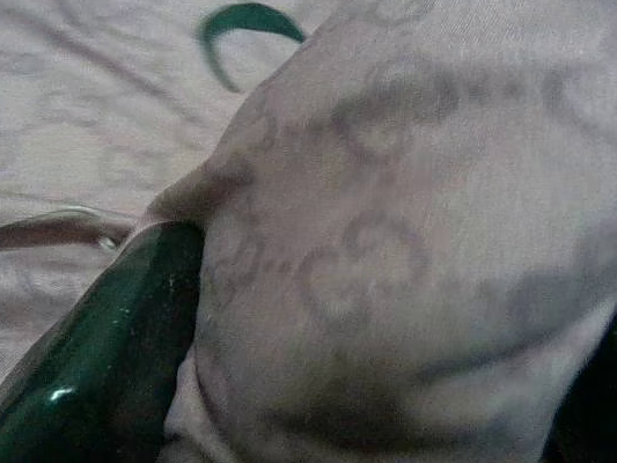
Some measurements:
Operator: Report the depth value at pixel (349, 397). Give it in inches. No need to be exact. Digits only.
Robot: 2
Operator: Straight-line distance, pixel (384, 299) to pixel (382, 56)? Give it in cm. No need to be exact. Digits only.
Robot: 3
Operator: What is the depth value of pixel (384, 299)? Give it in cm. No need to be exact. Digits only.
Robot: 5
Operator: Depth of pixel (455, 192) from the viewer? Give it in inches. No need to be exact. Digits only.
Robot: 2
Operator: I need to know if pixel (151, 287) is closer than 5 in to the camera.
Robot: yes
